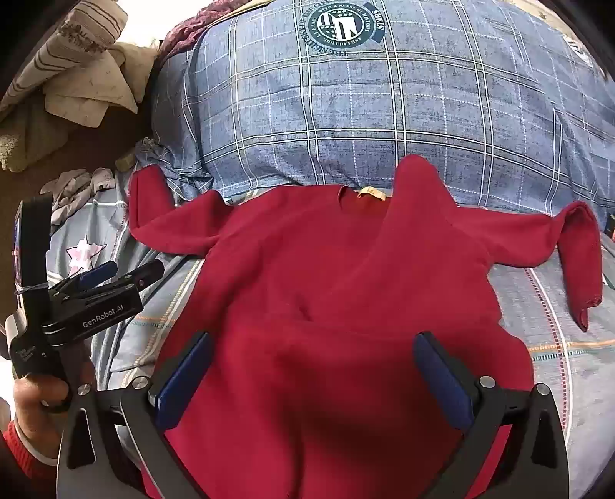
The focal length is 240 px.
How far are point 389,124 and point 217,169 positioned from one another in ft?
1.183

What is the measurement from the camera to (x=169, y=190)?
43.6 cm

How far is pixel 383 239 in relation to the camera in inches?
9.11

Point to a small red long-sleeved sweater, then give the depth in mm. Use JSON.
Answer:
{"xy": [327, 291], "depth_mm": 214}

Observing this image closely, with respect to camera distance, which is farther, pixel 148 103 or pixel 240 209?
pixel 148 103

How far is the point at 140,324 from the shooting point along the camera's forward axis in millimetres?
238

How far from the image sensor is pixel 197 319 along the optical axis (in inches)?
8.06

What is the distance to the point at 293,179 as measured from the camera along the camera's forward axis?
16.47 inches

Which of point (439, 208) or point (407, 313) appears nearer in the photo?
point (407, 313)

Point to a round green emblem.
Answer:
[340,27]

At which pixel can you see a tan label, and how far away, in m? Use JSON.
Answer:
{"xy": [371, 192], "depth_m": 0.355}

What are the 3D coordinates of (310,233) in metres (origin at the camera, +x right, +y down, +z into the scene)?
(0.002, -0.021, 0.263)

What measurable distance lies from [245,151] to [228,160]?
0.049 meters

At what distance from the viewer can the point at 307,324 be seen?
19.1 centimetres

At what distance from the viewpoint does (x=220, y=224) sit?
13.50 inches

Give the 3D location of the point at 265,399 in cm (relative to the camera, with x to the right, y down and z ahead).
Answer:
(-3.3, 11.1, 14.7)

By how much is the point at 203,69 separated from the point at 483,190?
64.0 centimetres

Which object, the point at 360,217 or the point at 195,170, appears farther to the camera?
the point at 195,170

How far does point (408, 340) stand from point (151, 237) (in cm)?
36.1

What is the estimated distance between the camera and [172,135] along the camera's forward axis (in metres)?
0.438
